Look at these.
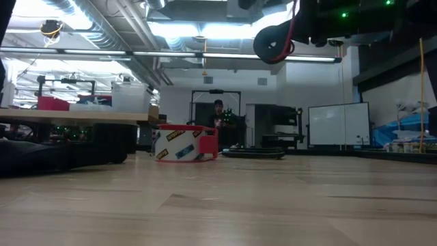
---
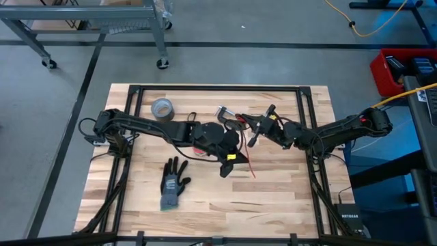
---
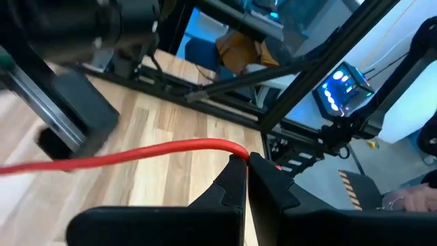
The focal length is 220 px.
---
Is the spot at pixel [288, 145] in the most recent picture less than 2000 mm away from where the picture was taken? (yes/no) yes
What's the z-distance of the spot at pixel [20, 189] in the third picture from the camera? 283 mm
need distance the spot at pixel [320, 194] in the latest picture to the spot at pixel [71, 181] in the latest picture 1790 mm
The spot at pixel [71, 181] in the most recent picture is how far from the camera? 315 mm
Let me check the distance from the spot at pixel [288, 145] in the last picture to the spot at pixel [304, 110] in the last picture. 1971 mm
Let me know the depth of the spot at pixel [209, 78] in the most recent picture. 600 mm
